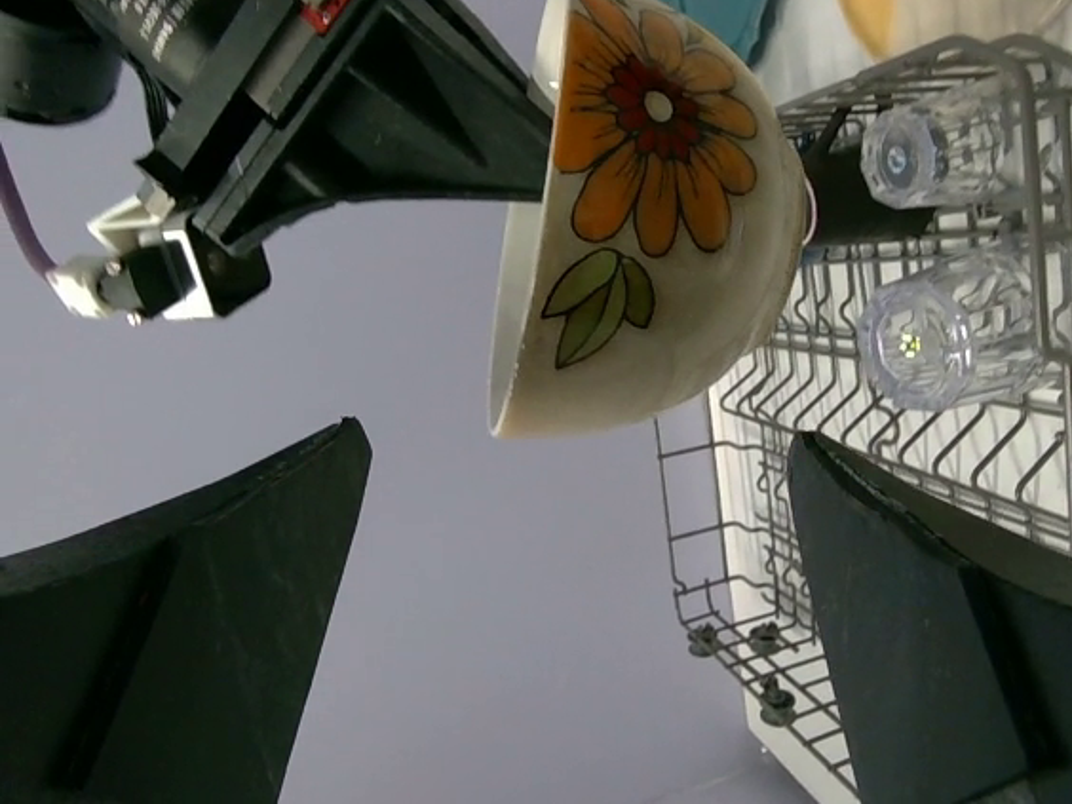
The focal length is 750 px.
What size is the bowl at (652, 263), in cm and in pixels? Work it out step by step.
Actual span ≈ 8.9 cm
Opposite edges: (622, 425), (692, 24)
Span in pixels = sqrt((692 - 622)^2 + (425 - 24)^2) = 407 px
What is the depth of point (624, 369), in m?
0.152
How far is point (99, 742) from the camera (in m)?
0.073
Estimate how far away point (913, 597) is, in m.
0.089
